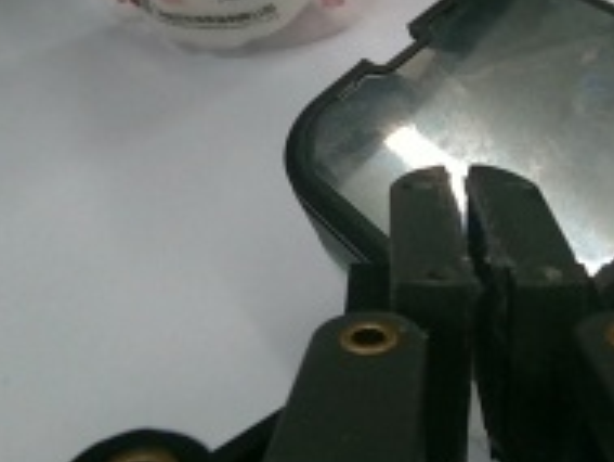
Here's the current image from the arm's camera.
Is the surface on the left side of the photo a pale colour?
Yes, it is.
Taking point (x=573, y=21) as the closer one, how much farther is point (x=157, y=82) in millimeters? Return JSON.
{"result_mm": 160}
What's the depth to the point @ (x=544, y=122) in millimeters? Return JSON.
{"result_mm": 133}
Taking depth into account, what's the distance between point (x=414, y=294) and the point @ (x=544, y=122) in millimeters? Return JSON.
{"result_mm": 70}
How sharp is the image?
The image is somewhat soft and low in resolution, so fine details are blurred.
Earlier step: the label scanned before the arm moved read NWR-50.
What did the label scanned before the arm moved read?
NWR-50
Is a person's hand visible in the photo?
No, none is visible.
